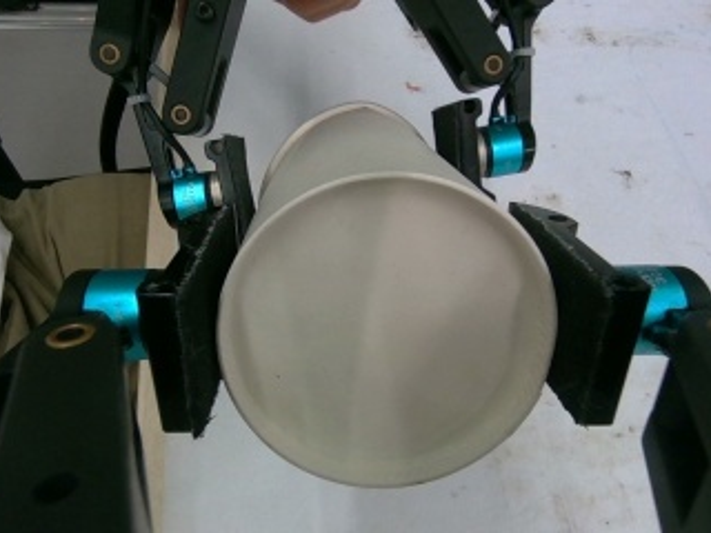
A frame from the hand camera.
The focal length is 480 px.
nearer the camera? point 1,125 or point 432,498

Point 432,498

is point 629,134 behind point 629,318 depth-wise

Yes

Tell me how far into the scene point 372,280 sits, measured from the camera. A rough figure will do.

About 8 cm

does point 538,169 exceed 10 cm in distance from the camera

Yes

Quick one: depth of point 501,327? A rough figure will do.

About 8 cm

